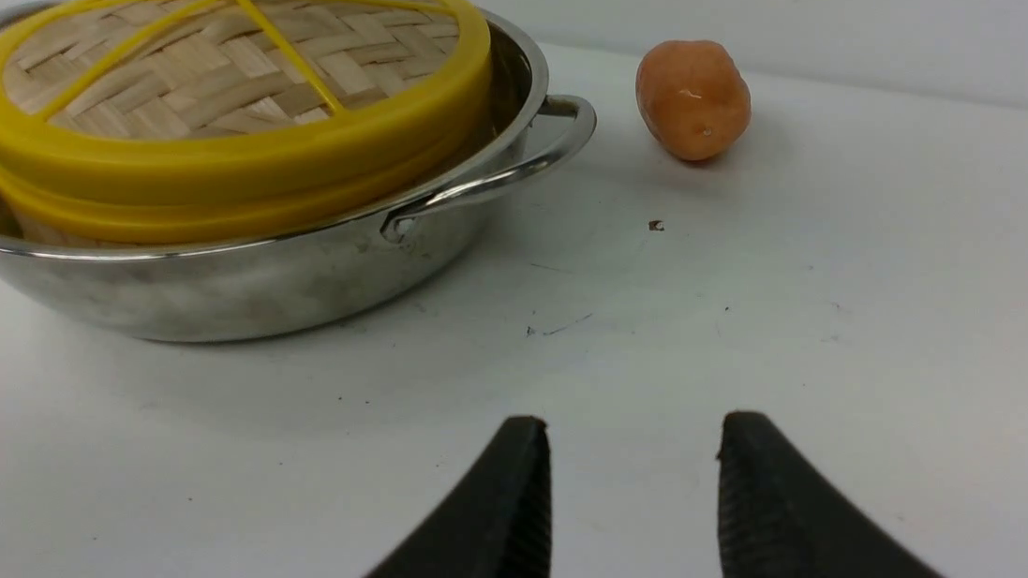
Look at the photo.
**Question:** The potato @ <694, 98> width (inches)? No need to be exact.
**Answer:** 2 in

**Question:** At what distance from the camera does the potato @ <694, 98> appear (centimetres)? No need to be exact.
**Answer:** 41 cm

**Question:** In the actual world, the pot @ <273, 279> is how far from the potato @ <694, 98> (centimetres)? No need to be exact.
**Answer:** 21 cm

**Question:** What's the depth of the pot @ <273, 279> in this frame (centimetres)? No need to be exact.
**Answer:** 30 cm

